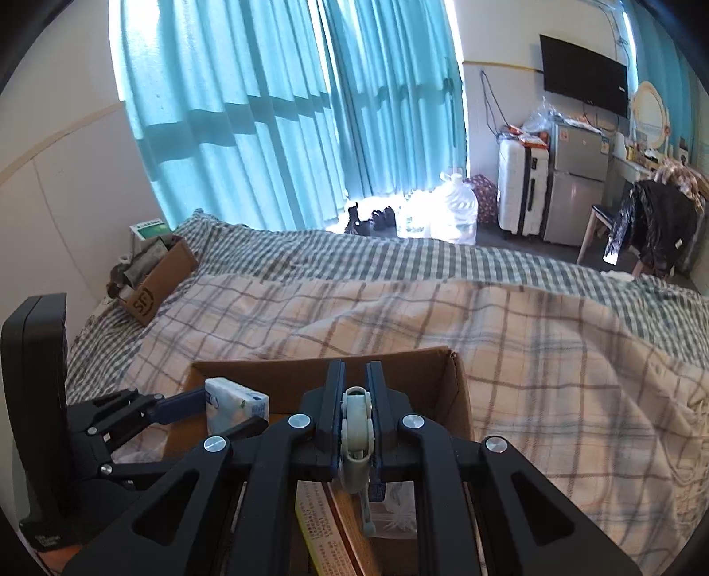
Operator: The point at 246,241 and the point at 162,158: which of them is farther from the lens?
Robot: That would be the point at 162,158.
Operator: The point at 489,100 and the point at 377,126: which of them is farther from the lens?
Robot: That would be the point at 377,126.
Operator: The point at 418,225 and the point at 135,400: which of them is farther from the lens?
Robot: That would be the point at 418,225.
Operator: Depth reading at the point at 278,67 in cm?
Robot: Maybe 103.1 cm.
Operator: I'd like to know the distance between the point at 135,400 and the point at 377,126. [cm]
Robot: 218.6 cm
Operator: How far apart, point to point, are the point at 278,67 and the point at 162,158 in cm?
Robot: That's roughly 86.8 cm.
